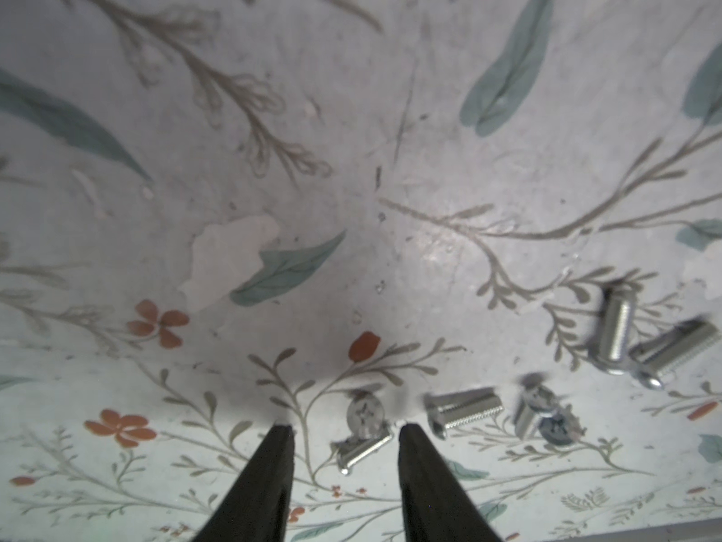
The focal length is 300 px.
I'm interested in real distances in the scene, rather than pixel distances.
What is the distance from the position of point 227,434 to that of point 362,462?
0.157 ft

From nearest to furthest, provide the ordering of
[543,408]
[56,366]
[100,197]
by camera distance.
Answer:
[100,197]
[56,366]
[543,408]

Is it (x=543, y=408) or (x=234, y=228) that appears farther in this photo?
(x=543, y=408)

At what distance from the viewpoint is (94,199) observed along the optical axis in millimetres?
62

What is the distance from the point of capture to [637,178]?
0.069m

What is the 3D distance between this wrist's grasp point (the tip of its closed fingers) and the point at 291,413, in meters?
0.022

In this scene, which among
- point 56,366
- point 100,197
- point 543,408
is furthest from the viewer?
point 543,408

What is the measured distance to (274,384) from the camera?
9.0cm

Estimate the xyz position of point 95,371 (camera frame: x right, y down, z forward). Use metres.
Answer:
(-0.075, 0.027, 0.084)

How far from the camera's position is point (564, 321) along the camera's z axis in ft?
0.287

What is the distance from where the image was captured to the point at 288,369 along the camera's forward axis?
0.290 feet

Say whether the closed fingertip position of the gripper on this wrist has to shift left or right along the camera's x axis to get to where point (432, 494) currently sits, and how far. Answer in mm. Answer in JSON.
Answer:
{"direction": "right", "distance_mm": 19}

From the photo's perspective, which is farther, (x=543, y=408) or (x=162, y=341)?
(x=543, y=408)

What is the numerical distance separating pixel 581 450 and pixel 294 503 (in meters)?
0.119

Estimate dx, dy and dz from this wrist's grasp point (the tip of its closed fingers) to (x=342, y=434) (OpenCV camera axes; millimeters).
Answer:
(-4, 1, 7)

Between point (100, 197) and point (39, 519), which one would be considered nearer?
point (100, 197)

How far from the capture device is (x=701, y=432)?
12.6cm

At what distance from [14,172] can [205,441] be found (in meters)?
0.085

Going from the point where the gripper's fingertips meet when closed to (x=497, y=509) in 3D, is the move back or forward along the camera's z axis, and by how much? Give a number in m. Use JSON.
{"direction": "forward", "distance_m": 0.052}

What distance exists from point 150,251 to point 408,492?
95 millimetres

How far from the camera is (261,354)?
3.35 inches

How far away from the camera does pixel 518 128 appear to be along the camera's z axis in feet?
0.204

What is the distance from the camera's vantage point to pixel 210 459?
0.107 meters

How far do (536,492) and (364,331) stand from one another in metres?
0.128

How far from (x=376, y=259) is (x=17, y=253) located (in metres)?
0.080

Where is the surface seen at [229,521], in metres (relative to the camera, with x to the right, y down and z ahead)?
(-0.026, 0.047, 0.061)

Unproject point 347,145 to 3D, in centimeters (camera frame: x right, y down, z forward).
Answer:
(-0.3, -2.4, 6.1)
